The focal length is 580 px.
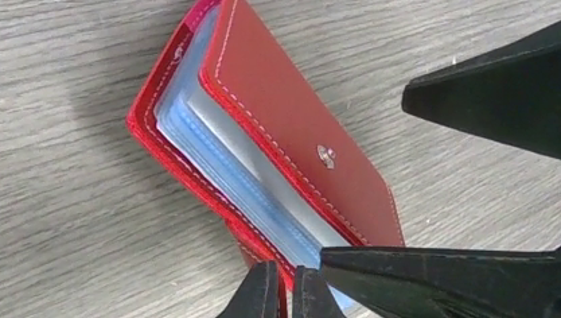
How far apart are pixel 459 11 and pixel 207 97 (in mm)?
181

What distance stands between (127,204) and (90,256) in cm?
2.1

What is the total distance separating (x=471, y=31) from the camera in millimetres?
292

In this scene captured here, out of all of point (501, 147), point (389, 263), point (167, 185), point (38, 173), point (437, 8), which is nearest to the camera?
point (389, 263)

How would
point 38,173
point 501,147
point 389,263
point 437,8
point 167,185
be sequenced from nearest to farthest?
point 389,263 → point 38,173 → point 167,185 → point 437,8 → point 501,147

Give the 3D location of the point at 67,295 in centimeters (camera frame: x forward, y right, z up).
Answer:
(18.8, -7.0, -4.5)

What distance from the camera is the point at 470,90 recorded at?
0.619 feet

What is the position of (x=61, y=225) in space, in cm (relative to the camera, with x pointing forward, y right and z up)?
(18.7, -7.0, -2.2)

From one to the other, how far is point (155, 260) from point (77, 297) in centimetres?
2.9

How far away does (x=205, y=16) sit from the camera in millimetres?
193

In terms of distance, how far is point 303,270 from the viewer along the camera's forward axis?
5.36 inches

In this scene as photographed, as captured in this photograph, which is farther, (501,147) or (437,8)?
(501,147)

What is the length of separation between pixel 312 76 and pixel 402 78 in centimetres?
5.1

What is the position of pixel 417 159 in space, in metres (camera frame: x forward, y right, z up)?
(0.276, 0.065, -0.001)

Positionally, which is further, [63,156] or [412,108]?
[412,108]

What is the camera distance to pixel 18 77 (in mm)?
178

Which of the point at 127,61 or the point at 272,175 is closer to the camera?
the point at 272,175

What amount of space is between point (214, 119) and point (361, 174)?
77 mm

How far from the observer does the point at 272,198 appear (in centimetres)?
16.4

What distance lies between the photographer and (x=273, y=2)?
8.94 inches

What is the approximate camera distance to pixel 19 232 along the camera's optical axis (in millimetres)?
180

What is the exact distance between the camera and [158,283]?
20.6 cm

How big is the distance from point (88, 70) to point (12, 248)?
6.0 centimetres
